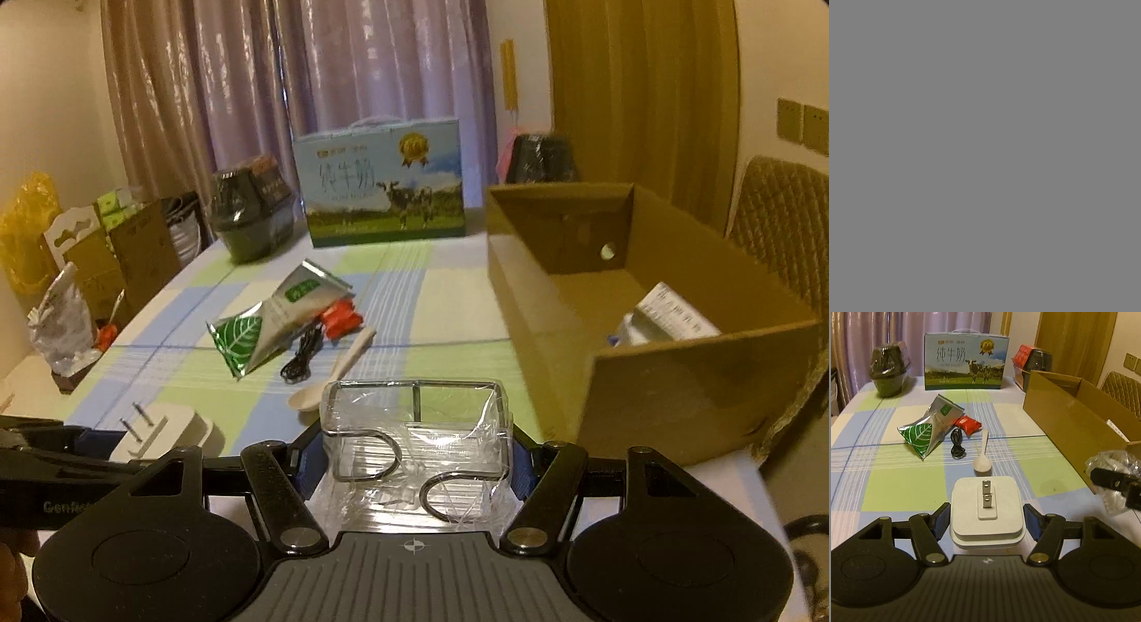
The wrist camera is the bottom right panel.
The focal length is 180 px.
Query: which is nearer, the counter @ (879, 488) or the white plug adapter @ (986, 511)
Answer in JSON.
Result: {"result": "white plug adapter"}
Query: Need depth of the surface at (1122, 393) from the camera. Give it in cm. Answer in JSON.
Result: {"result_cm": 66.2}
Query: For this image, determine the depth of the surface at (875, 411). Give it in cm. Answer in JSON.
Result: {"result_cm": 43.8}
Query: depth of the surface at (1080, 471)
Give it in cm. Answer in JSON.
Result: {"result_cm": 33.7}
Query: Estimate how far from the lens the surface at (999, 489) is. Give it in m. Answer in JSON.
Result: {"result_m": 0.145}
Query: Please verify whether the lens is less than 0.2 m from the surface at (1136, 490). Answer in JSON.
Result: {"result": true}
